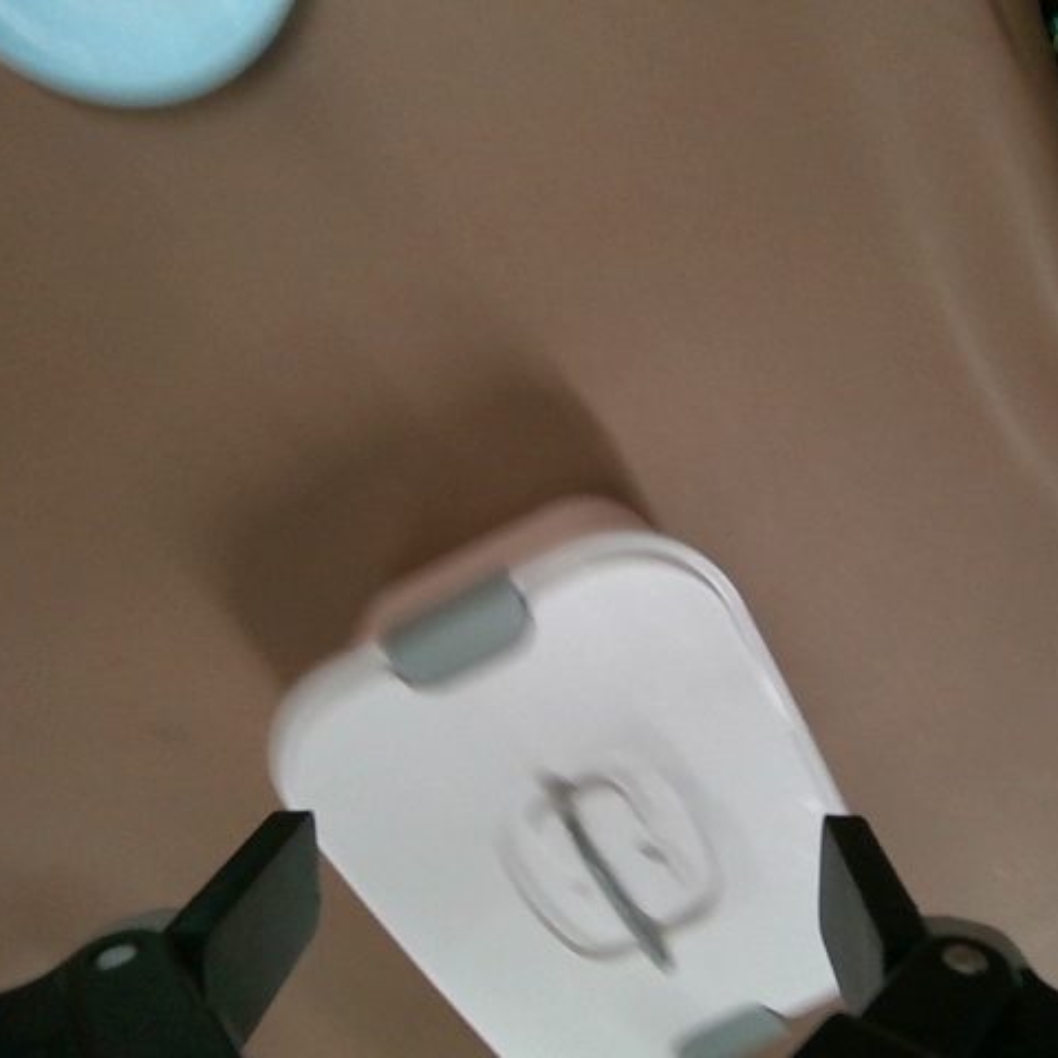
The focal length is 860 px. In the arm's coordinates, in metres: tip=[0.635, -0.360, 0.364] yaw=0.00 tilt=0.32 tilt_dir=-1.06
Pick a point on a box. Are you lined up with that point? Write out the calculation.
Box: at (571, 726)
Spot straight below the gripper: (501, 424)
Offset right in the image ≈ 0.020 m
Offset up in the image ≈ -0.115 m
Image right, in the arm's axes = (cos(yaw), sin(yaw)) = (cos(0.00), sin(0.00)) = (1.000, 0.000)
Image up, in the arm's axes = (-sin(yaw), cos(yaw)) = (0.000, 1.000)
Move = offset right × image right + offset up × image up = 0.020 × (1.000, 0.000) + (-0.115) × (0.000, 1.000) = (0.020, -0.115) m
New position = tip + move = (0.635, -0.360) + (0.020, -0.115) = (0.655, -0.475) m
Length of the move = √(0.020² + (-0.115)²) = 0.117 m
Lined up (within 0.02 m)? 0.117 ≥ 0.02, so no
